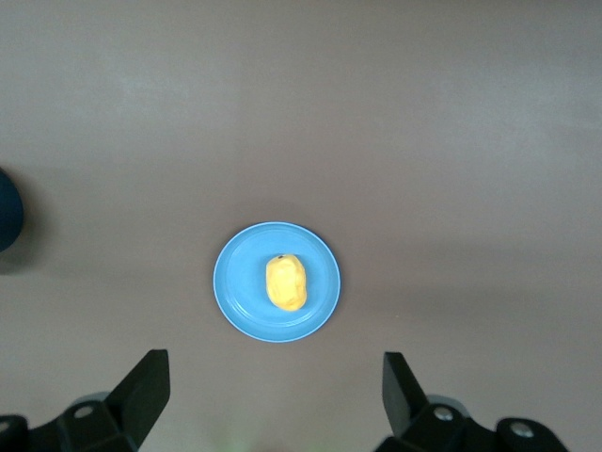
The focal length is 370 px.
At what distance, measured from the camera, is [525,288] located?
0.591m

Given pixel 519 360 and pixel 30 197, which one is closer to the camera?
pixel 30 197

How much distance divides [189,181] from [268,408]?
41.5cm

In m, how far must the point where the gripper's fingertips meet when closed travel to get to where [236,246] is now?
0.421

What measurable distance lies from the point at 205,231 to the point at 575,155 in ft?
1.908

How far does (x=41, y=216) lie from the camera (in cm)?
57.9

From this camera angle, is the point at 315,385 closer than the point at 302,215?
No

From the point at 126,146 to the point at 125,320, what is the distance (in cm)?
28.9

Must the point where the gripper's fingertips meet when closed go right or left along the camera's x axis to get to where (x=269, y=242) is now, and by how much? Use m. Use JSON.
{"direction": "left", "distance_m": 0.042}

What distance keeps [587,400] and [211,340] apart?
0.661m

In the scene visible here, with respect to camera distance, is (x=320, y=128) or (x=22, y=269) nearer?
(x=320, y=128)

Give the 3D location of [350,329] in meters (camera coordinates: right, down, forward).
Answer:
(0.079, 0.170, 0.609)

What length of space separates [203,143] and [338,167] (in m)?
0.208

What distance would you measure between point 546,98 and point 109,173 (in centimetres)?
67.1

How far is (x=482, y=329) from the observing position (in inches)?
23.84

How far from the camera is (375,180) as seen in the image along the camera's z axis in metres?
0.560

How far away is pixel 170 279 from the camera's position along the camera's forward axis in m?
0.596

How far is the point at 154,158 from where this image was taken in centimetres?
55.8

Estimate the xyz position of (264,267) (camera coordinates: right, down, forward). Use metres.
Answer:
(-0.062, 0.065, 0.584)

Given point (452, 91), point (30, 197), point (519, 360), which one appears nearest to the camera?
point (452, 91)

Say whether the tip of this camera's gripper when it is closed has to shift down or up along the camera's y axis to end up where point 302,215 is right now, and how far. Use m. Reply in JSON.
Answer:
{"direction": "up", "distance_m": 0.079}

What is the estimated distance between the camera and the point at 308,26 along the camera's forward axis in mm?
518

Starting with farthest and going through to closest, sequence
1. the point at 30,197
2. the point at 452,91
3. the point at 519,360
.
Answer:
1. the point at 519,360
2. the point at 30,197
3. the point at 452,91

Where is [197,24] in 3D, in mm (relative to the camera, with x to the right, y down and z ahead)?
(-153, -292, 519)

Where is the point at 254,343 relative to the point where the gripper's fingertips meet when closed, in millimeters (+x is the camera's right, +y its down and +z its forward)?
(-72, 136, 453)

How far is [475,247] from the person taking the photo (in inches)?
22.77

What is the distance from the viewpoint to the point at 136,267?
1.948 feet
